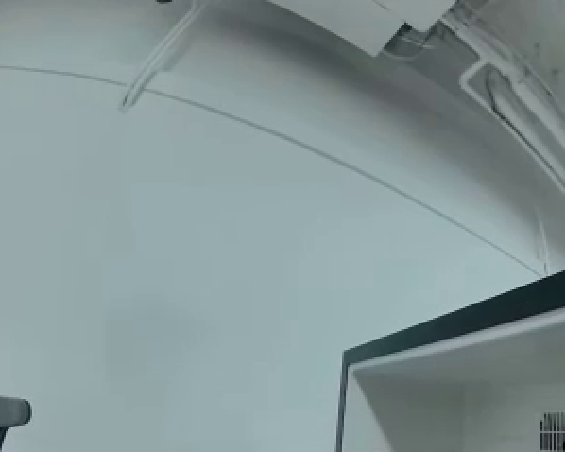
So how far away from us is the spot at (358,271) in this picture? (Unit: centimeters) Digits only.
102.2
Quick one: depth of the spot at (482,135)? (Unit: centimeters) Digits only.
202.8
How far does the camera sit from the spot at (193,331)? (Unit: centimeters) Digits only.
77.6
Need depth of the spot at (439,422) from the camera. (Unit: centimeters) Digits only.
28.8
What's the distance from my viewpoint to the spot at (248,337)? (Unit: centimeters) Digits only.
80.4
